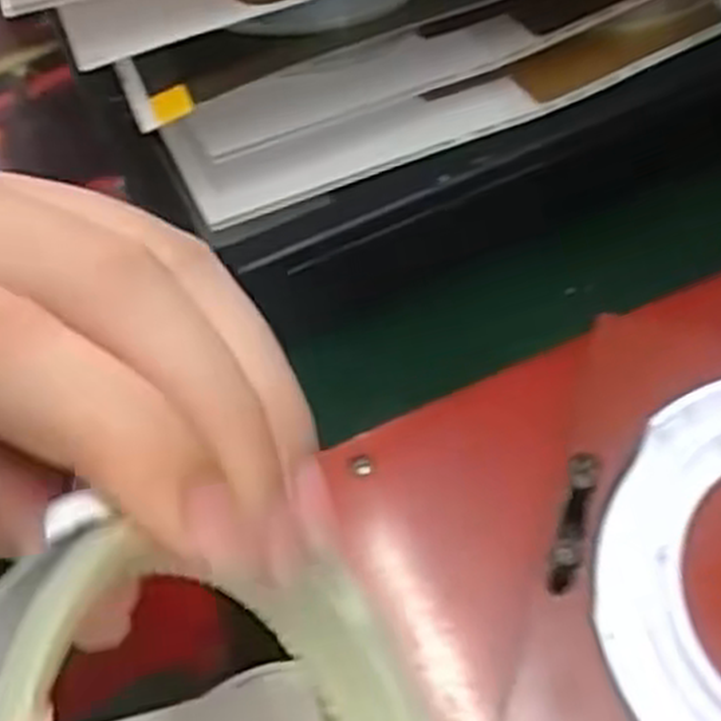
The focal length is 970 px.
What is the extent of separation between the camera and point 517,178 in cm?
38.5

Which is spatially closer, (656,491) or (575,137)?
(656,491)

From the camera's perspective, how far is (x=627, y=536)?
280mm

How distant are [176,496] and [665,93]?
0.317 m

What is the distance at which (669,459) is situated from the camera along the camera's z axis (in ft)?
0.950

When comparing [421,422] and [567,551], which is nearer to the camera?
[567,551]

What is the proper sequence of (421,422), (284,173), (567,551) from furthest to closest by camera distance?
(284,173) → (421,422) → (567,551)

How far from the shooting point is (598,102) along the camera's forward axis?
0.390m

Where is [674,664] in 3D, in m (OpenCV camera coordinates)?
(0.081, 0.077, 0.254)

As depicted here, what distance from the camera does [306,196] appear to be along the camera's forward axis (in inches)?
15.20

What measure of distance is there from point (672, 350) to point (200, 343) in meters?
0.200

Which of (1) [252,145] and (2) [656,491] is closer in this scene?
(2) [656,491]

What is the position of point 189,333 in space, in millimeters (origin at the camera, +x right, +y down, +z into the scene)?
(-29, -5, 173)

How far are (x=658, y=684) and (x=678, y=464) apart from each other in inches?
2.52

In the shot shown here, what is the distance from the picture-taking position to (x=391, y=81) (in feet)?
1.255

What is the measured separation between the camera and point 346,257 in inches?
14.86

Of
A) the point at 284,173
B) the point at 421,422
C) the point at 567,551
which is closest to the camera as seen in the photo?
the point at 567,551

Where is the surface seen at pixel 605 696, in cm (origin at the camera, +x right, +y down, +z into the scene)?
(6.4, 8.5, 25.8)

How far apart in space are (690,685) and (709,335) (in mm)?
121

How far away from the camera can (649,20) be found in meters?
0.414

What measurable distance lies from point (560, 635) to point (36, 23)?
1.725 feet

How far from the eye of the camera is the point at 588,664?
264 mm

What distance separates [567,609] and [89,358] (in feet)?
0.552
